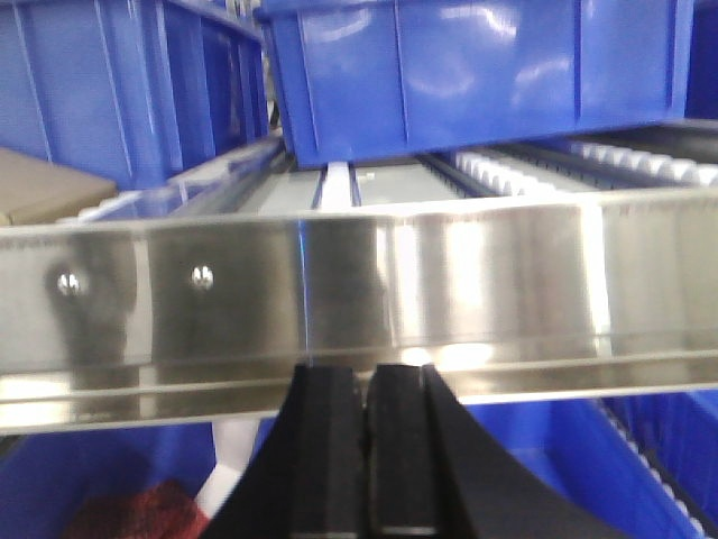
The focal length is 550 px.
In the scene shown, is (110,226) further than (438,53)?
No

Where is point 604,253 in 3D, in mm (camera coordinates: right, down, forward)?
(108, 1, 247)

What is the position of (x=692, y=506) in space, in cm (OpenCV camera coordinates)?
(39.1, 30.1, 65.3)

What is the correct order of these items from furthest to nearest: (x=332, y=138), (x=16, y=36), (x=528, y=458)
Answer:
(x=528, y=458) > (x=332, y=138) > (x=16, y=36)

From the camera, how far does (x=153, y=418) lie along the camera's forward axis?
25.7 centimetres

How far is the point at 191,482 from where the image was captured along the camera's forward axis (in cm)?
89.6

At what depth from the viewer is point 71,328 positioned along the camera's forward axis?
24.8 cm

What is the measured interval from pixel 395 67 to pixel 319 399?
0.521 m

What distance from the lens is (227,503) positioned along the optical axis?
72mm

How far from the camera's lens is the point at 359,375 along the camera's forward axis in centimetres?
24.4

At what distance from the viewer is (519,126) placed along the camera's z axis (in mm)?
603

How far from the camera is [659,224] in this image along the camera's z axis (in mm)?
243

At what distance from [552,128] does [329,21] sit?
26.1 centimetres

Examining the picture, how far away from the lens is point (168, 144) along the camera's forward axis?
1.610 feet

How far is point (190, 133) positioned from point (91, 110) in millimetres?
84

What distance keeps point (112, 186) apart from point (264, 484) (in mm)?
453

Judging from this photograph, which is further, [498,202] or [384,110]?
[384,110]

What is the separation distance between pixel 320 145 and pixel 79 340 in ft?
1.158

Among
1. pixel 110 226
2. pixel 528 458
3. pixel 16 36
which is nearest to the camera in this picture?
pixel 110 226

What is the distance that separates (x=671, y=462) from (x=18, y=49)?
0.839 meters

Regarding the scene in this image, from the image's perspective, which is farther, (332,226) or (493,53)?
(493,53)

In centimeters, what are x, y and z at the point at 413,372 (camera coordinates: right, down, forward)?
(1.1, 2.4, 10.9)

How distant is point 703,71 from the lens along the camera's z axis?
0.846 m
